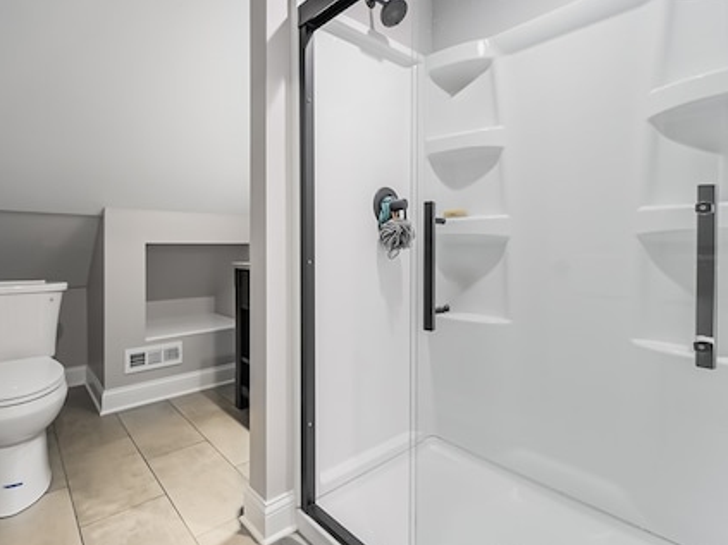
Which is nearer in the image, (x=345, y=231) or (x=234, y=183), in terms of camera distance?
(x=345, y=231)

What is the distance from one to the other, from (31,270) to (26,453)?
135cm

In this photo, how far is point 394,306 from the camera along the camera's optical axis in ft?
5.78

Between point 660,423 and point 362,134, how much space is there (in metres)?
1.42

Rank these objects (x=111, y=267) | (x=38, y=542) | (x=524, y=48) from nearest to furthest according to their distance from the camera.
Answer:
(x=38, y=542) → (x=524, y=48) → (x=111, y=267)

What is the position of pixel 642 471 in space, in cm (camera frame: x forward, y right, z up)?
(145, 89, -64)

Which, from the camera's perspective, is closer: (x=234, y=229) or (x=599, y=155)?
(x=599, y=155)

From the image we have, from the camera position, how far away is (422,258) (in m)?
1.67

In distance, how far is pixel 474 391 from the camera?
1.83m

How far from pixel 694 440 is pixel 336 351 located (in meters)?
1.14

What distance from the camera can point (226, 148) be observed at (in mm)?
2146

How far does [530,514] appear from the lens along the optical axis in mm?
1533

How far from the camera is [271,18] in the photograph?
128 cm

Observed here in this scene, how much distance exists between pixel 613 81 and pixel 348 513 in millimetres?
1762

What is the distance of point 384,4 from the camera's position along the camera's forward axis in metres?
1.41

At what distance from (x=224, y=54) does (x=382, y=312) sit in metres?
1.39

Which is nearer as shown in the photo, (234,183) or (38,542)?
(38,542)

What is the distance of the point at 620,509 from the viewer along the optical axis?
4.91 ft

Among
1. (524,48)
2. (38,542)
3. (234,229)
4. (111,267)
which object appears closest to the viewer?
(38,542)

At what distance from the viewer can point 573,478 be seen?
1585mm

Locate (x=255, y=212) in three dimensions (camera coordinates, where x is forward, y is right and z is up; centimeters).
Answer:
(135, -39, 22)

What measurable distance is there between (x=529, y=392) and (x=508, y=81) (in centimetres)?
127

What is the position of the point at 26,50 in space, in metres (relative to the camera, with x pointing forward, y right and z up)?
(1.35, -1.32, 0.87)
